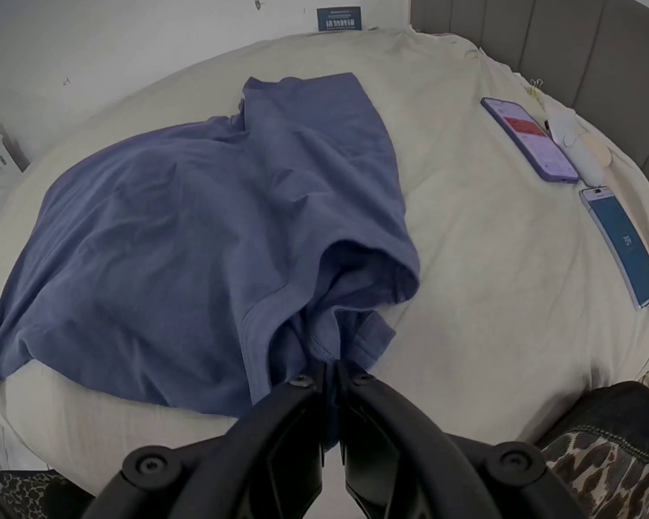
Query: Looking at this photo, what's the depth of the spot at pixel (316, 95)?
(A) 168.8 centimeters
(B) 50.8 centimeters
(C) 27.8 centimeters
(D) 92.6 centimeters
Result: C
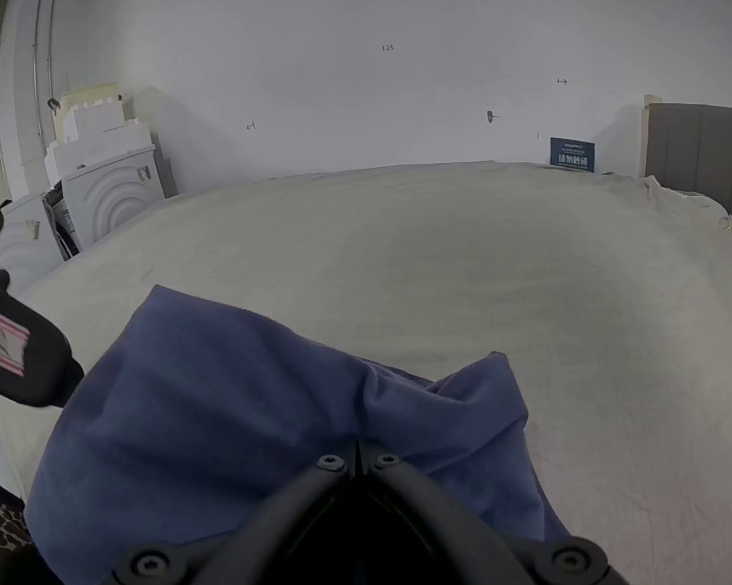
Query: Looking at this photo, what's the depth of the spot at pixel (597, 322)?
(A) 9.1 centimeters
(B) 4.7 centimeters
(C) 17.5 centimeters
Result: C
